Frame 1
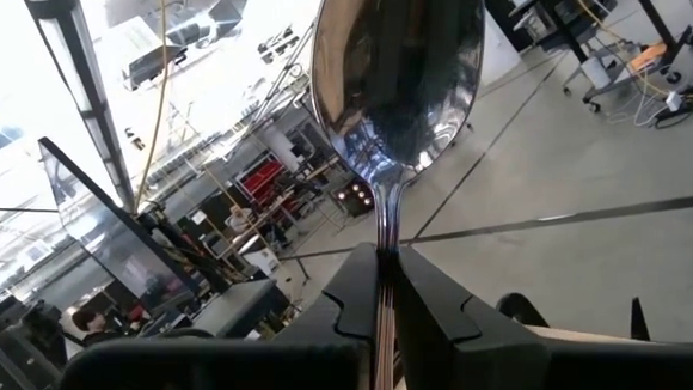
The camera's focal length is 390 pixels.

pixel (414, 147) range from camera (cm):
10
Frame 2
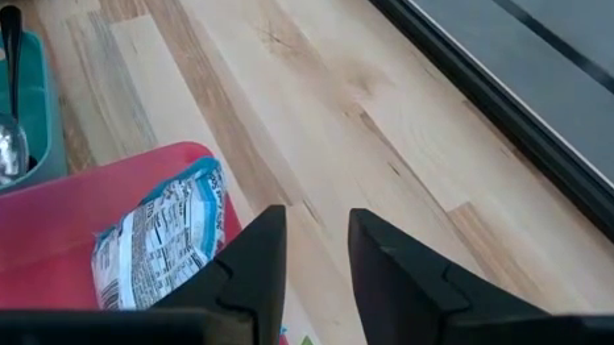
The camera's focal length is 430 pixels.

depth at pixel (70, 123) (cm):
35
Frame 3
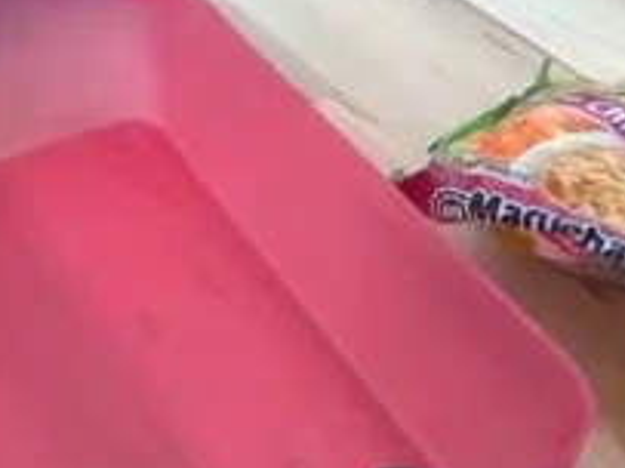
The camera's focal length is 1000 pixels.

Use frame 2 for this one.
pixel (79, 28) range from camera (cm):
41
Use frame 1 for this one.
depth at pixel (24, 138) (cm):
293
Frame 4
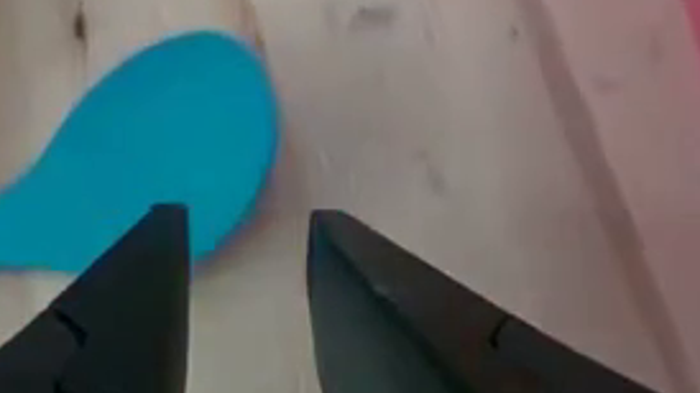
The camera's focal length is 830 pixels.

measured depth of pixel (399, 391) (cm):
8
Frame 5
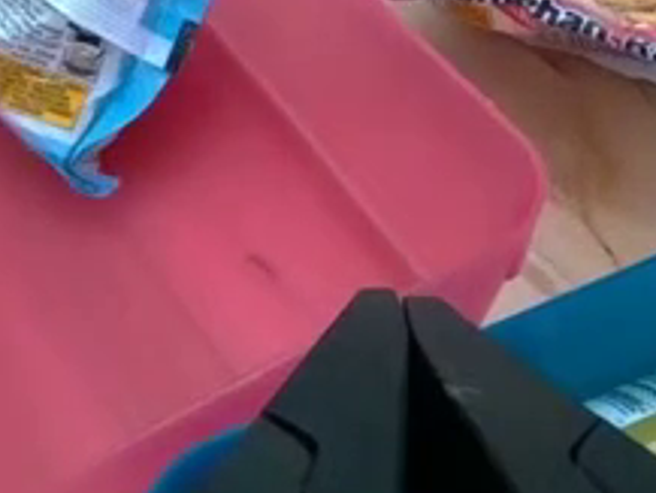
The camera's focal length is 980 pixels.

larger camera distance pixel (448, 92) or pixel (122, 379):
pixel (122, 379)
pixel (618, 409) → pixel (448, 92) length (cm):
8
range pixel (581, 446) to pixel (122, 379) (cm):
19
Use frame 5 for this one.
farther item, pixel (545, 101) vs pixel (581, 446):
pixel (545, 101)
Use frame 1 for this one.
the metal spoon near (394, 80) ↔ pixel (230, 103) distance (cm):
515
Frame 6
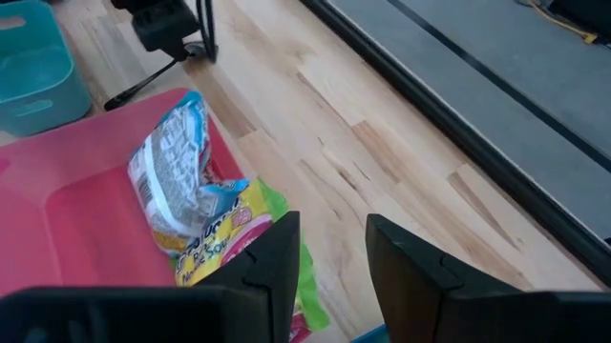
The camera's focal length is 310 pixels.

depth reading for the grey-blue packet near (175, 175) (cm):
26
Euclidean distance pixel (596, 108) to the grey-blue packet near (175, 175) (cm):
231
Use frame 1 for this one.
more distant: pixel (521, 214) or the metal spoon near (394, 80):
pixel (521, 214)
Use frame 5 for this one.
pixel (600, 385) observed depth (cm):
20
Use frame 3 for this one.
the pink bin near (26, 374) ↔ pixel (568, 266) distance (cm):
17
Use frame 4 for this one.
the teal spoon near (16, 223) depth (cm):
14
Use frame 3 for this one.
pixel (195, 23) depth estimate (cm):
34
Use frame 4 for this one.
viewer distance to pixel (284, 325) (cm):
13
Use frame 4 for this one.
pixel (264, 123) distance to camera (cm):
14
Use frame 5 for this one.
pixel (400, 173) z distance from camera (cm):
25
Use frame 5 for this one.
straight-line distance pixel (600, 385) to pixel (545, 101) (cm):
13
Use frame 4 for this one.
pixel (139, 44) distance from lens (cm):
15
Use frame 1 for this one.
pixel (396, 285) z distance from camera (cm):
9
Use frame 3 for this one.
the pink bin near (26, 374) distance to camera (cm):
30
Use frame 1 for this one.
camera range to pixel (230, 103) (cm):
490
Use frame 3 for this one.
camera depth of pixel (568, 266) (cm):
31
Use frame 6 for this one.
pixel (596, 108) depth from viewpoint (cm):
173
